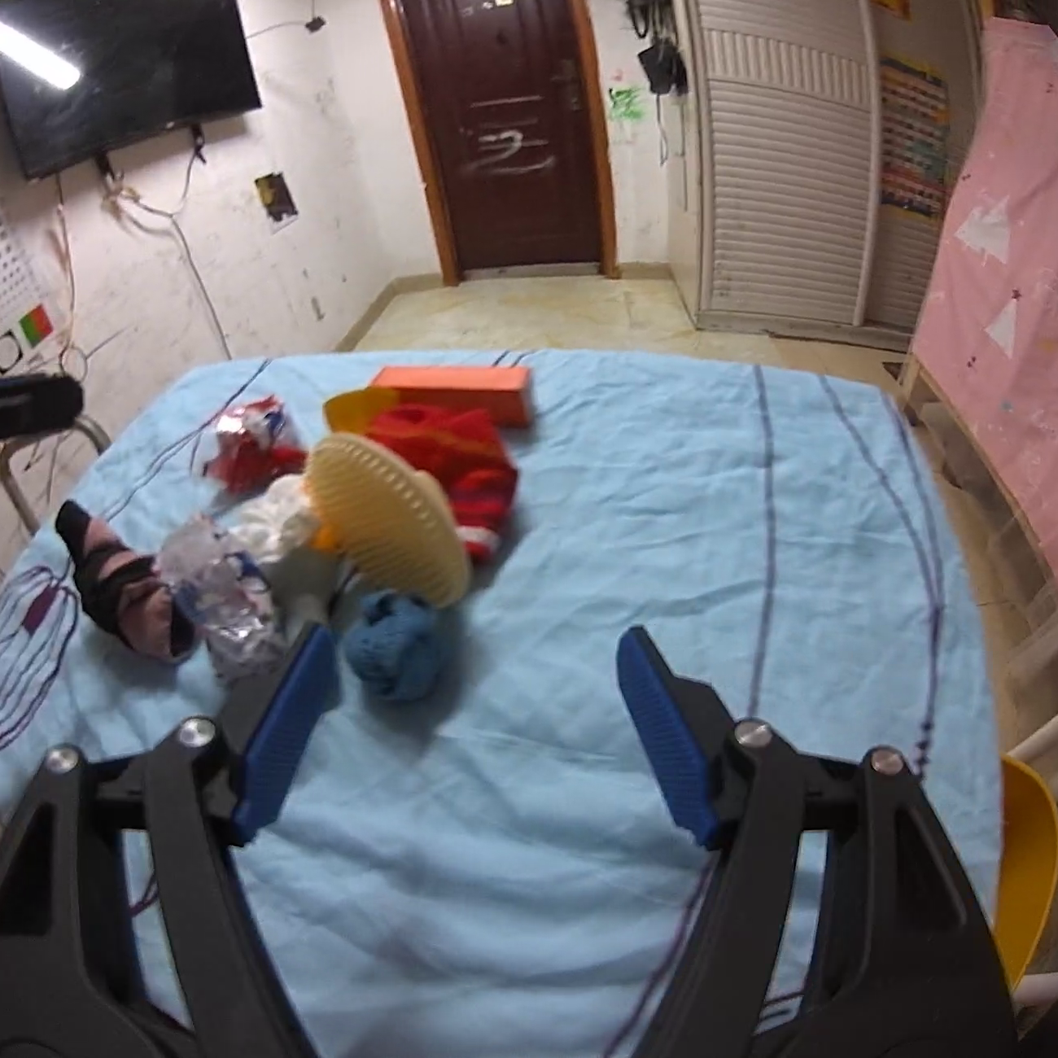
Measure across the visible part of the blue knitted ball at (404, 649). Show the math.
Actual span ≈ 3.2 cm
Edges: (356, 624), (441, 668)
Span in pixels = sqrt((441 - 356)^2 + (668 - 624)^2) = 96 px
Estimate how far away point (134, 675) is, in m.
0.185
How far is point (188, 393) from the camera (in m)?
0.379
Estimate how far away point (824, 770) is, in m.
0.064
